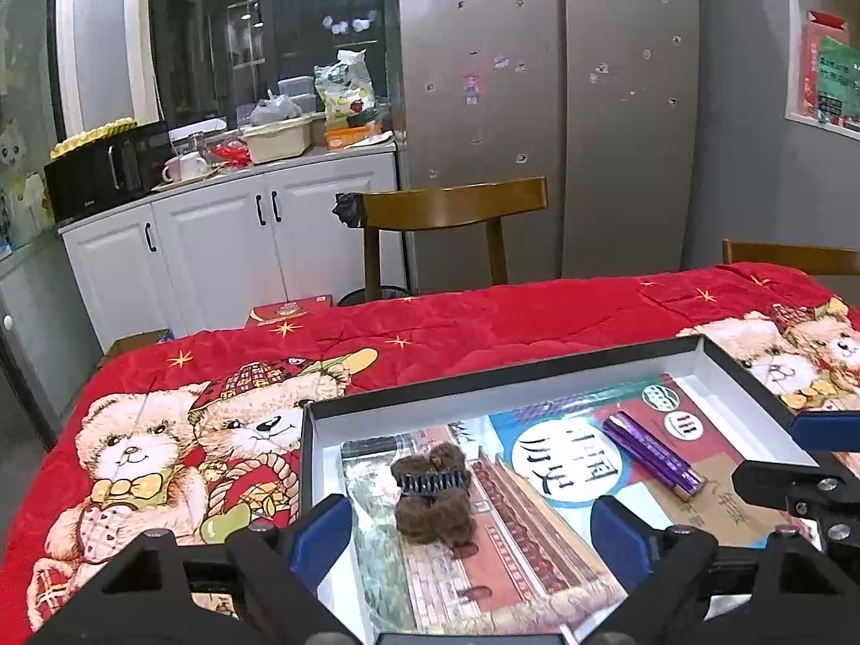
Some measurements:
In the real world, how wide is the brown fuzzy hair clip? roughly 1.5 in
